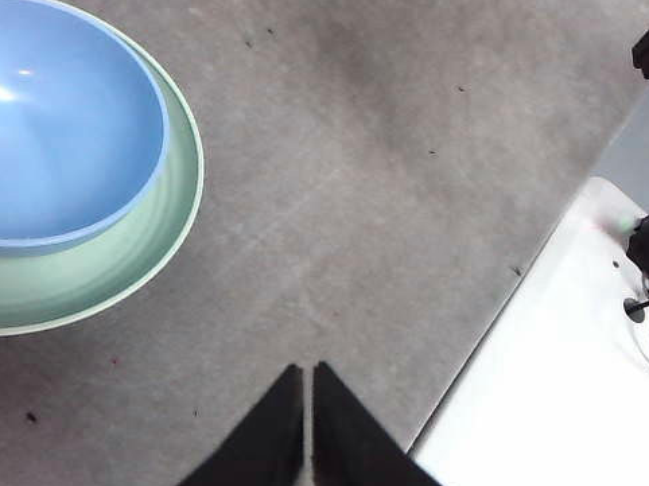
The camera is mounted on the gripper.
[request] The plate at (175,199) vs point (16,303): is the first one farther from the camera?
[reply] Yes.
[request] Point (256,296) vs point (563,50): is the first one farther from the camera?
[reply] No.
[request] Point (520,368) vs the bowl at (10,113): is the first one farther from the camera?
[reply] Yes.
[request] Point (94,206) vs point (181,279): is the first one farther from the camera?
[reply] No.
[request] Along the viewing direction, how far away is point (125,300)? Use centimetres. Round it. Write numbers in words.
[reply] Thirty-two centimetres.
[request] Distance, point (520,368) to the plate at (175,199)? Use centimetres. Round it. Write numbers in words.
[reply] Twenty-five centimetres.
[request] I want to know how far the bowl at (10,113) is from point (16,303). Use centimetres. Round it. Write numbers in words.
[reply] Ten centimetres.
